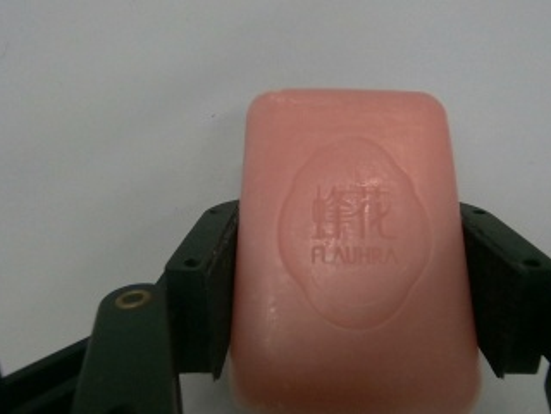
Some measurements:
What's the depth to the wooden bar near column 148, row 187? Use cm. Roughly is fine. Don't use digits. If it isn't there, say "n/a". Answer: n/a
